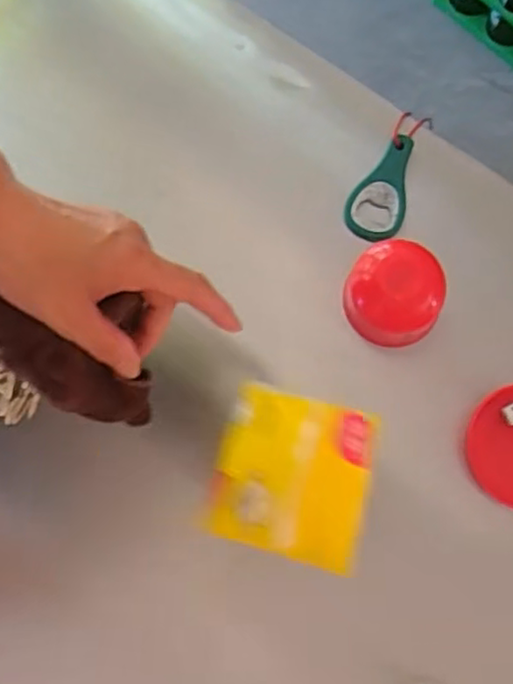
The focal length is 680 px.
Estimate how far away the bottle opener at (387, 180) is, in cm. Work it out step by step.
Opposite edges: (410, 111), (369, 243)
Real size: about 10.9 cm
Apparent size = sqrt((410 - 369)^2 + (243 - 111)^2) = 138 px
Distance = focal length * real size / apparent size = 680 * 10.9 / 138 = 53.7 cm
